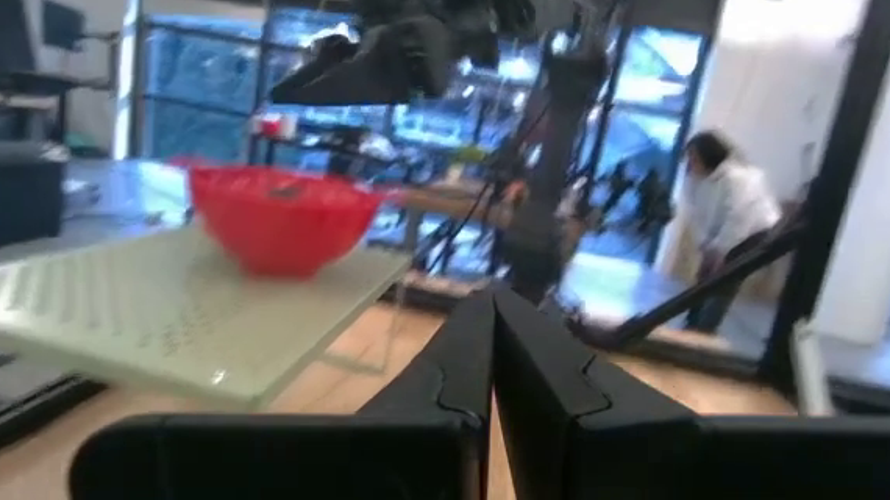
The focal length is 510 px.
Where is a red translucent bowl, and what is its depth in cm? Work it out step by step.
Pixel: (286, 219)
Edge pixels: (200, 214), (365, 231)
Size in the image = √((365 − 200)² + (231 − 214)²) = 166 px
True size ≈ 11.4 cm
Distance from the camera = focal length × true size ÷ size in the image = 510 × 11.4 ÷ 166 = 35.0 cm
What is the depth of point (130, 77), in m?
4.405
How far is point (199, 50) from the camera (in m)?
4.460
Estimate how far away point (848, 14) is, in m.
3.860
